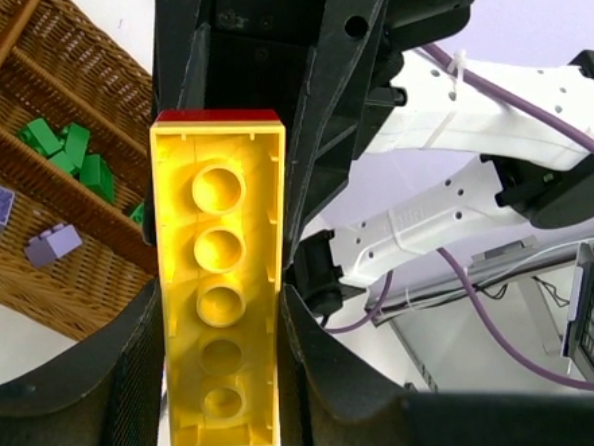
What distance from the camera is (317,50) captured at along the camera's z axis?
0.543 ft

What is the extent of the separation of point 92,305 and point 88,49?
0.283 metres

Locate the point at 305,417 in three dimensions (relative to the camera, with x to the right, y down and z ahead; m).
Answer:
(0.001, 0.030, 0.080)

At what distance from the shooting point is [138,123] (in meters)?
0.597

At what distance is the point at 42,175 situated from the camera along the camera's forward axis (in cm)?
41.6

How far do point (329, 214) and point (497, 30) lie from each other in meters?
0.387

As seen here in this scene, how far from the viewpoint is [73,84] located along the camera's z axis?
1.754ft

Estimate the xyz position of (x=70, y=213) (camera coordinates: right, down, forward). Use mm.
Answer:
(-203, -8, 454)

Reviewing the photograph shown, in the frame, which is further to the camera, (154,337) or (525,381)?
(525,381)

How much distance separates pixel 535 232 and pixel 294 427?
0.879 m

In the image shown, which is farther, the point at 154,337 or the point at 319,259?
the point at 319,259

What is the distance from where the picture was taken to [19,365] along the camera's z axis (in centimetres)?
38.6

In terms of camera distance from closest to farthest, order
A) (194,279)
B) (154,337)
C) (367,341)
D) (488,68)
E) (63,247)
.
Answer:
(154,337) < (194,279) < (488,68) < (63,247) < (367,341)

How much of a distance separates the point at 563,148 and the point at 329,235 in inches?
10.40

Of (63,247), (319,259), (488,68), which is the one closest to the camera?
(488,68)

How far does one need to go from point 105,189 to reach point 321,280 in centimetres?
25.5

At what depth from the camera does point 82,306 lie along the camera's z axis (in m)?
0.385

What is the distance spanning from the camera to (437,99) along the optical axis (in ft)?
1.154

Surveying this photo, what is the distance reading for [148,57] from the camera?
0.689 m

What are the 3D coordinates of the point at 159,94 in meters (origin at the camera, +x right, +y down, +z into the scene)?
(-0.042, -0.039, 0.158)

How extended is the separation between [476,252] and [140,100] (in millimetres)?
619

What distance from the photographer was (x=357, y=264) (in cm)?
57.9

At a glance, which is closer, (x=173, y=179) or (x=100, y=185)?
(x=173, y=179)
